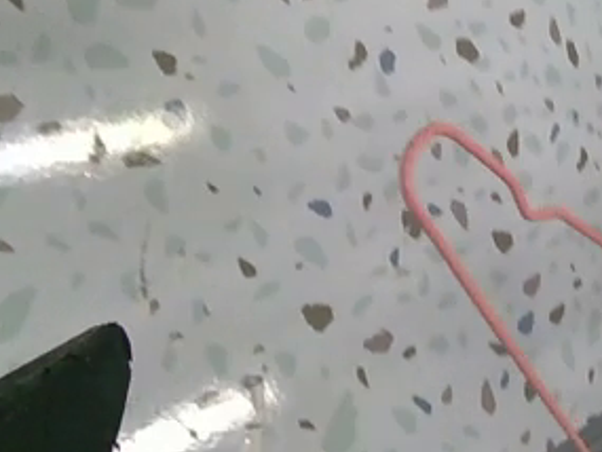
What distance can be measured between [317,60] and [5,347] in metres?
0.221

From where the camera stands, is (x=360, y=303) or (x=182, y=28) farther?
(x=360, y=303)

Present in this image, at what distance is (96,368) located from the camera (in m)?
0.136

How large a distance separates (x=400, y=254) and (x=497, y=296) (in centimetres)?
8.3

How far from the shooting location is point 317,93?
1.524 ft

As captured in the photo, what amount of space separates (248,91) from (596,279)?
11.80 inches

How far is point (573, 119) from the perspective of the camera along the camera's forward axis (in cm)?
58.6

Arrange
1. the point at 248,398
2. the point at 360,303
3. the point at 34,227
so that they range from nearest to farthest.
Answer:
the point at 34,227, the point at 248,398, the point at 360,303

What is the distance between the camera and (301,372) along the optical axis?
0.437 meters

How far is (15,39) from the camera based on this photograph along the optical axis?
0.380 m

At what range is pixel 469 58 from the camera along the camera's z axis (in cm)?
53.5

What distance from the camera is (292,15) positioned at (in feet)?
1.516

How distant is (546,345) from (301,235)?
0.664 ft

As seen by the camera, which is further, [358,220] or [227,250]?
[358,220]

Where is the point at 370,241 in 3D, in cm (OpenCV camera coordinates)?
(4.1, 0.9, 47.2)

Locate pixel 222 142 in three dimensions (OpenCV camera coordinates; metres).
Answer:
(-0.039, -0.043, 0.429)

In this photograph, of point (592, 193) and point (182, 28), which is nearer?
point (182, 28)

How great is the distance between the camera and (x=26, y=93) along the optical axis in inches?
14.95

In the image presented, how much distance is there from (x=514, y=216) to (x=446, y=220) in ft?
0.204

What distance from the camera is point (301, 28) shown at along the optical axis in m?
0.464

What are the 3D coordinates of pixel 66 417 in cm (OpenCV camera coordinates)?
(-3.3, 2.7, 12.5)

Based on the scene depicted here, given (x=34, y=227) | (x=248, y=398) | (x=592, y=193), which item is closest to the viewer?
(x=34, y=227)
